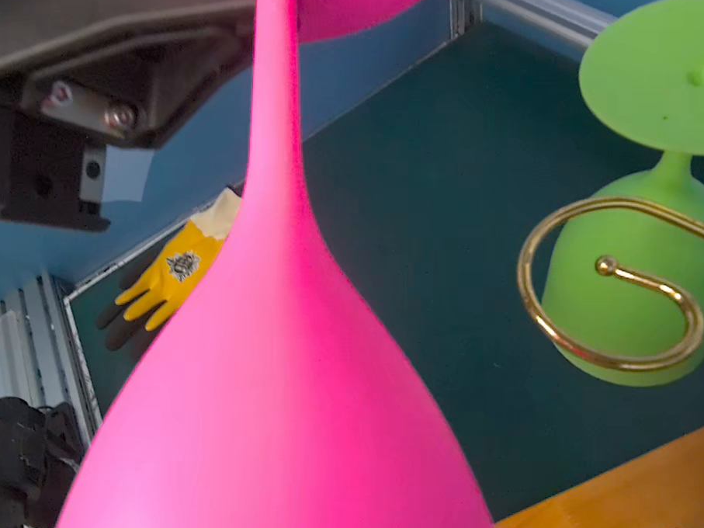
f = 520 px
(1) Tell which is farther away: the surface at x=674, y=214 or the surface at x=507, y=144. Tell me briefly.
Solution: The surface at x=507, y=144 is deeper.
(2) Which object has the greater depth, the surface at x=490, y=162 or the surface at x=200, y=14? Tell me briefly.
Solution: Probably the surface at x=490, y=162.
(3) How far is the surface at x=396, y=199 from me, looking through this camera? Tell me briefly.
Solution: Roughly 668 millimetres.
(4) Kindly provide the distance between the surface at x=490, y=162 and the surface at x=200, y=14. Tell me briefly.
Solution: About 599 millimetres, straight-line.
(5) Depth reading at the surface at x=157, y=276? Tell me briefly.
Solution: The camera is 626 millimetres from the surface at x=157, y=276.
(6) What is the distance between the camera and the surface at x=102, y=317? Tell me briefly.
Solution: I'd say 589 millimetres.
